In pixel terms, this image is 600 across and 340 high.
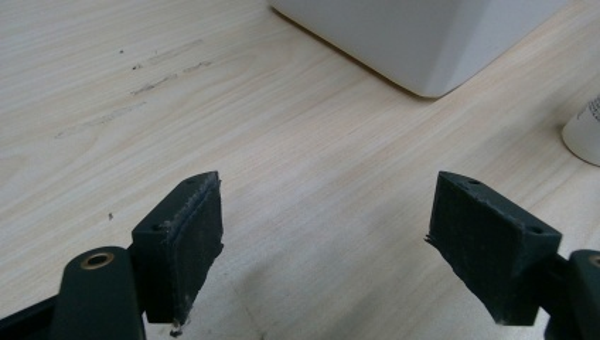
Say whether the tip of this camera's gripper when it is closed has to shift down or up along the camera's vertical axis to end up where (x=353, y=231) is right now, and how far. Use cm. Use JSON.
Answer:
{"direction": "down", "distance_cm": 1.8}

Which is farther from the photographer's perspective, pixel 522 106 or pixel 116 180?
pixel 522 106

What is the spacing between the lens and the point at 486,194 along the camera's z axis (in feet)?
0.262

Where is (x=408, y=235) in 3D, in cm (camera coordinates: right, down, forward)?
(4.5, 2.7, 12.9)

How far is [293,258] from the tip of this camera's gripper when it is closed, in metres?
0.032

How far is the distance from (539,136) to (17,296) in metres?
0.245

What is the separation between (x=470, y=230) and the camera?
80 millimetres

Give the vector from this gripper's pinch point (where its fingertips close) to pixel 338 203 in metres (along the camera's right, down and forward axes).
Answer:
(0.008, 0.007, 0.024)

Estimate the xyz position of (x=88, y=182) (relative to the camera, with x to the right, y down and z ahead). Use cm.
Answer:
(-10.1, 0.6, 14.6)

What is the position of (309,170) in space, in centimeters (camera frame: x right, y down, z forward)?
(0.4, 0.0, 14.8)

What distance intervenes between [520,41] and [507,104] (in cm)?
6.8

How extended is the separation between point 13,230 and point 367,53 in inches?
7.61

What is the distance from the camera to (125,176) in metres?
0.148

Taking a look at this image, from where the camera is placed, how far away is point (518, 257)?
6.6 cm

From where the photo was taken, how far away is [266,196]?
141mm

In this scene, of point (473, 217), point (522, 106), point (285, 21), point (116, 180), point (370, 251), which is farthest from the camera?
point (285, 21)

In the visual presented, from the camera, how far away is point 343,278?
0.119 meters

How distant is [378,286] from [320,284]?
2.2 centimetres

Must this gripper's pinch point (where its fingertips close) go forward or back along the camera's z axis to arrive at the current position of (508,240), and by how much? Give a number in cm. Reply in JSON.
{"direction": "back", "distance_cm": 4.5}

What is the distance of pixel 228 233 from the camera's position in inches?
5.12

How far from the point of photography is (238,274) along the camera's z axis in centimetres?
12.0

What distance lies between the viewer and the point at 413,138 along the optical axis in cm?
15.9

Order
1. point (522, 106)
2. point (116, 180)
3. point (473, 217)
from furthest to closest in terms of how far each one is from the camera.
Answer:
point (522, 106)
point (116, 180)
point (473, 217)

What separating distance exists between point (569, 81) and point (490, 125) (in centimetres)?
7.0

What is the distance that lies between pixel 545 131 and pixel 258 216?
0.156 meters

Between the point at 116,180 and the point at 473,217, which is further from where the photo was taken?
the point at 116,180

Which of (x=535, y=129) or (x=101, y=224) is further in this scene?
(x=535, y=129)
